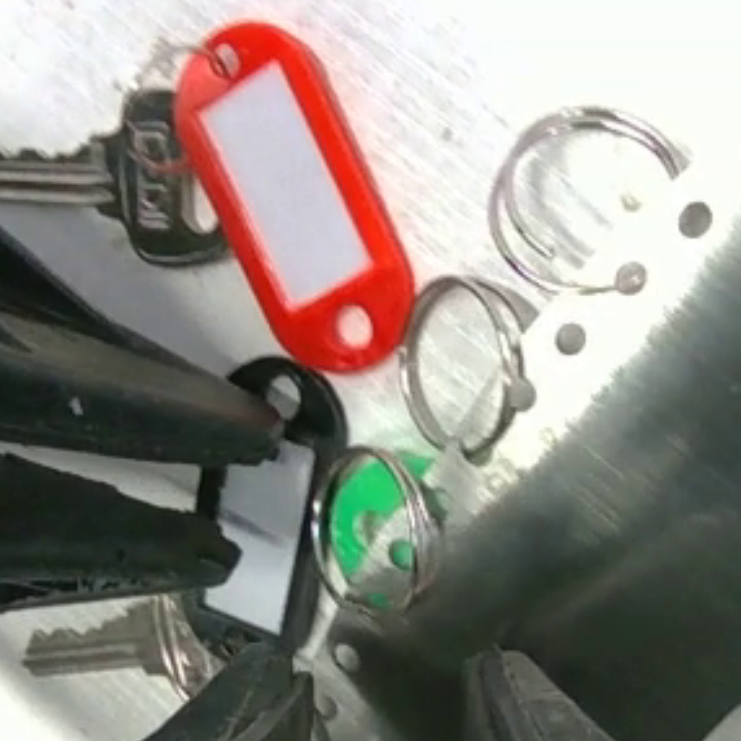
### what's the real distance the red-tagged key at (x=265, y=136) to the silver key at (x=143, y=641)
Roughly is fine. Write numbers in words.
Eight centimetres

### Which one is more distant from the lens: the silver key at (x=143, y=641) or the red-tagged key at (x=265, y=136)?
The silver key

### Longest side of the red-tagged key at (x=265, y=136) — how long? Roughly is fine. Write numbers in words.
Five centimetres

